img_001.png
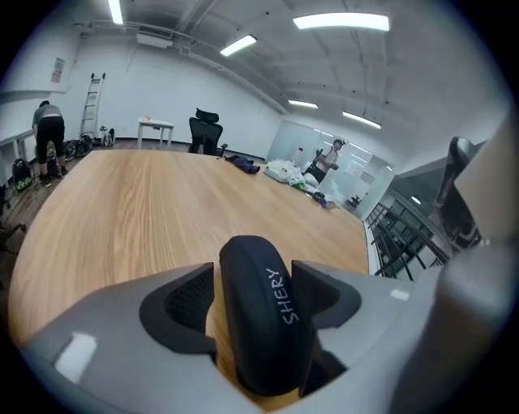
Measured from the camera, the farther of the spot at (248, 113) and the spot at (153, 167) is the spot at (248, 113).
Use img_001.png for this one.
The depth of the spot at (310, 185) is 69cm.
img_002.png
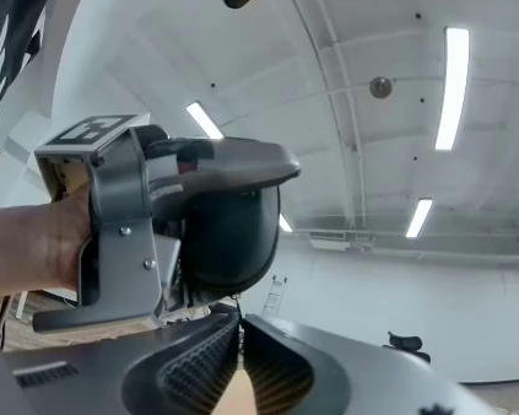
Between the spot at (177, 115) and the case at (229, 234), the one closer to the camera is the case at (229, 234).
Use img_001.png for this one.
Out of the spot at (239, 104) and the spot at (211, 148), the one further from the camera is the spot at (239, 104).
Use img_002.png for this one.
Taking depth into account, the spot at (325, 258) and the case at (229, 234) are 510cm apart.
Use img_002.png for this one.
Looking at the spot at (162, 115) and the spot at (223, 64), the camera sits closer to the spot at (223, 64).
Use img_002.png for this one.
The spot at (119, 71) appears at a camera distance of 209cm.
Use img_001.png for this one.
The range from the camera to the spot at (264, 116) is 483cm.
